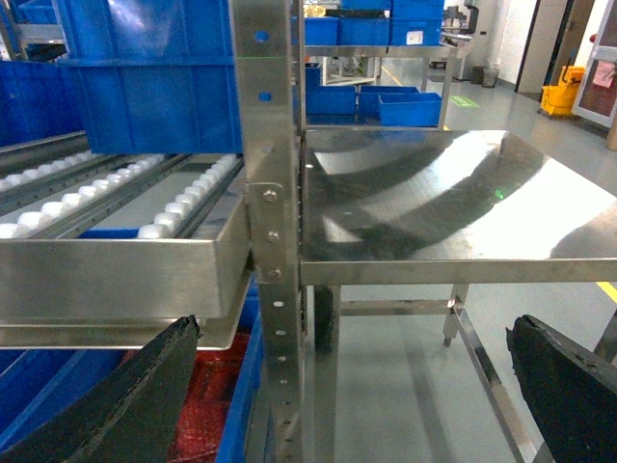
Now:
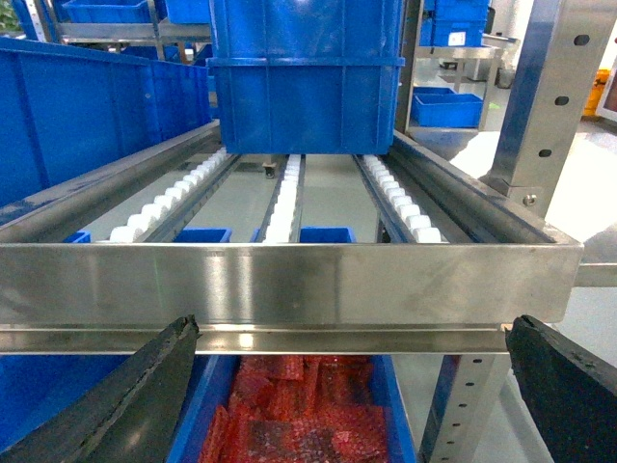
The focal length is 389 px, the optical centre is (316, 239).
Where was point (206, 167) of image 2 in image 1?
[51, 166]
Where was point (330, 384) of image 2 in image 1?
[205, 382]
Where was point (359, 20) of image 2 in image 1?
[199, 20]
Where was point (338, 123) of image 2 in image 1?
[195, 123]
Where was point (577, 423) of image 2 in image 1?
on the gripper
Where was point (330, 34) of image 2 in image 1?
[174, 34]
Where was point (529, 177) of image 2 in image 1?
[260, 173]
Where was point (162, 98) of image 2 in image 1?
[32, 99]
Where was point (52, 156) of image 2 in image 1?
out of view
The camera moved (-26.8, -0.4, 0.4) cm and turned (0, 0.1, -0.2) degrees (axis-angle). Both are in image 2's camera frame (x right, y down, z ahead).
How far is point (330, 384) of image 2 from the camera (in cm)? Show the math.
Same point in image 1: (205, 382)
Lens distortion: small
With the camera's turn undone = (205, 382) rotated by (0, -0.1, 0.2) degrees = (204, 382)
Disparity in x = 204 - 330 = -126 px
Pixels from centre = 204 - 316 = -112 px
Depth = (focal length · move right - pixels from centre · move ahead) / disparity = (389 · (-26.8) - (-112) · 0.4) / (-126) = (-10425.2 - (-44.8)) / (-126) = -10380.4 / (-126) = 82.4 cm
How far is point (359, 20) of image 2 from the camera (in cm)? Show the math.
Same point in image 1: (199, 20)
Lens distortion: small
With the camera's turn undone = (199, 20) rotated by (0, -0.1, 0.2) degrees = (199, 19)
Disparity in x = 199 - 359 = -160 px
Pixels from centre = 199 - 316 = -117 px
Depth = (focal length · move right - pixels from centre · move ahead) / disparity = (389 · (-26.8) - (-117) · 0.4) / (-160) = (-10425.2 - (-46.8)) / (-160) = -10378.4 / (-160) = 64.9 cm
